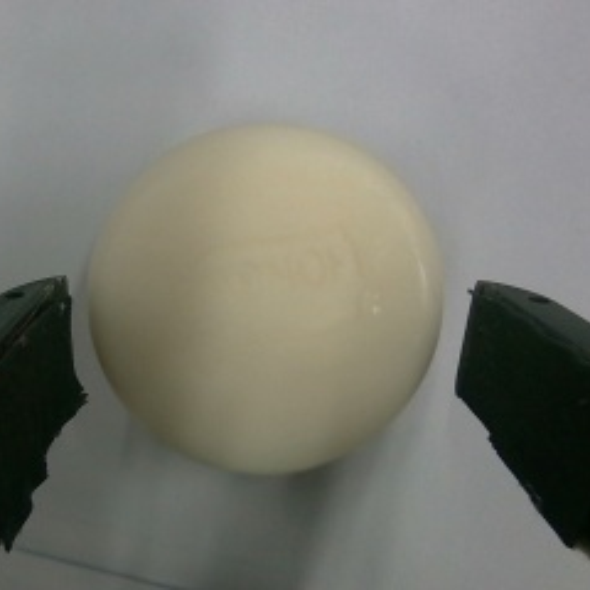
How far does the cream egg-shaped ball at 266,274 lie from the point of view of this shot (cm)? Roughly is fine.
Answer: Looks like 9 cm.
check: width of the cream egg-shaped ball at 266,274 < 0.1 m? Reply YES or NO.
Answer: YES
